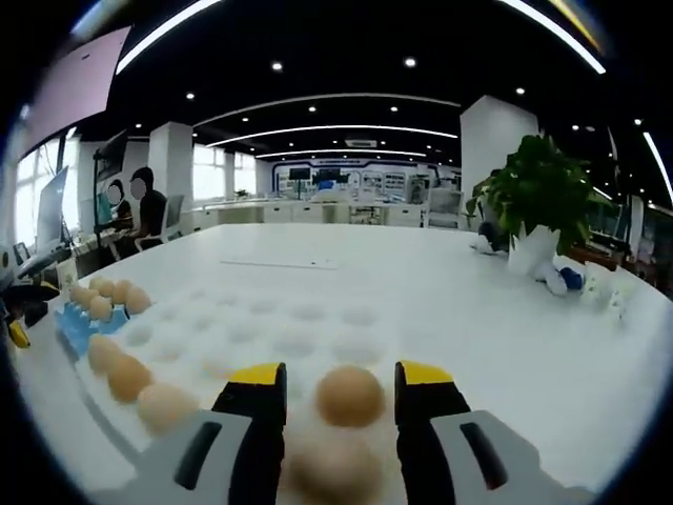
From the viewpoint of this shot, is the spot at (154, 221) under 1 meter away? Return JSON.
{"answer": false}

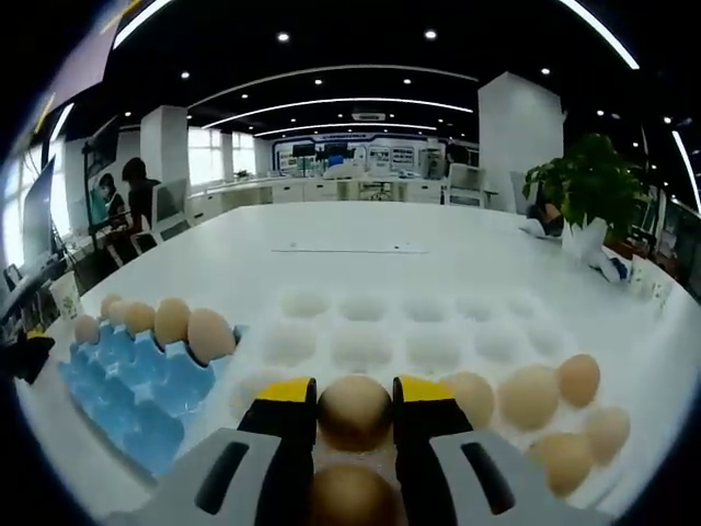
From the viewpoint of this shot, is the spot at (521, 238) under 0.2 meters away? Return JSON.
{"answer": false}

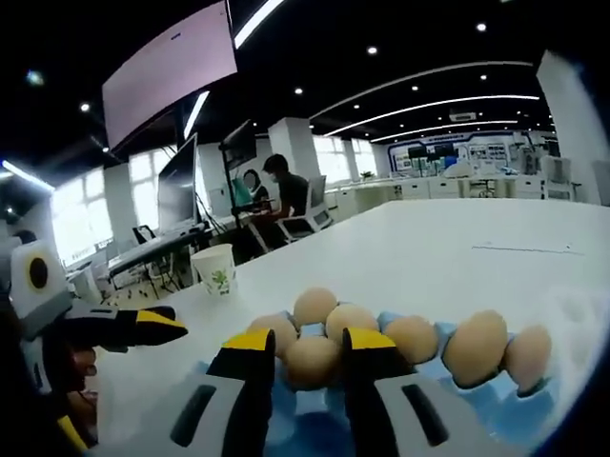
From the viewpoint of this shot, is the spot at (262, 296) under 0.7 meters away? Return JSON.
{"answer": true}

